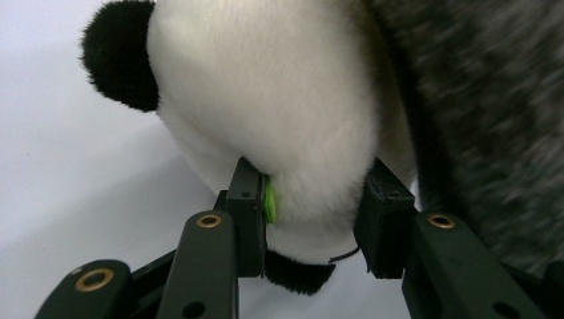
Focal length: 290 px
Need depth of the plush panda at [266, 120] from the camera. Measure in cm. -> 8.4cm
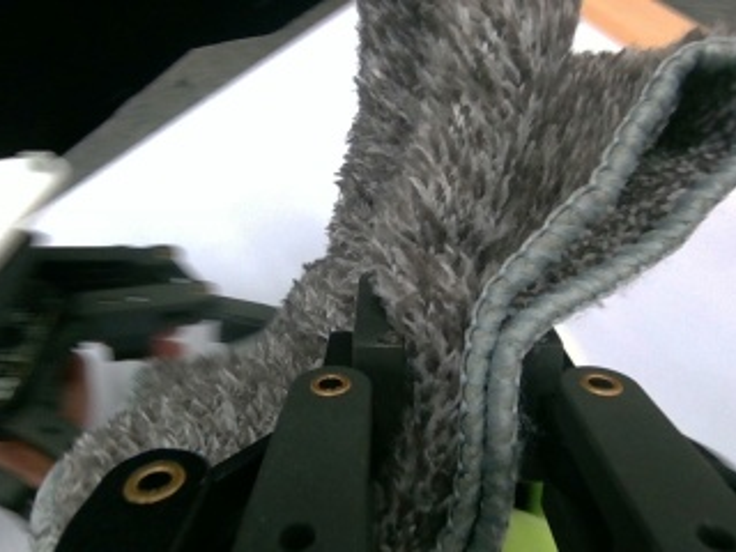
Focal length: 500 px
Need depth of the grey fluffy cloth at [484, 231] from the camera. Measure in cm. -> 8.8cm
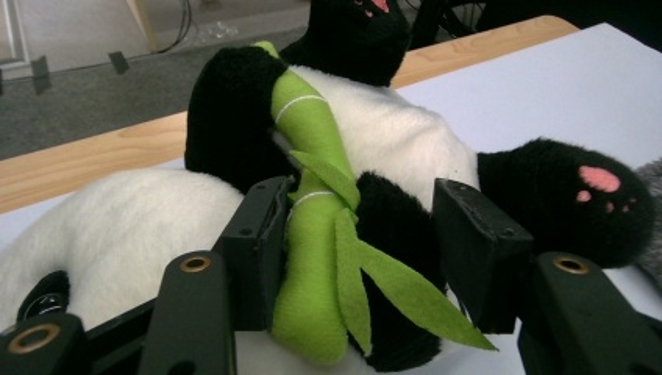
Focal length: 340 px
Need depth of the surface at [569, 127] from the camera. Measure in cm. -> 31.5cm
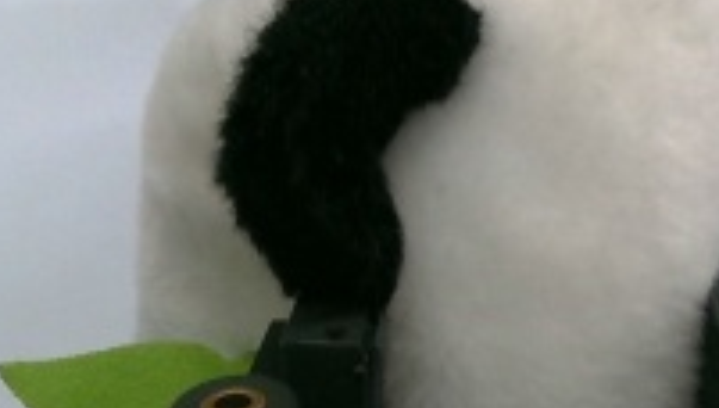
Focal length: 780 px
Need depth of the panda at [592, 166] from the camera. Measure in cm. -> 10.3cm
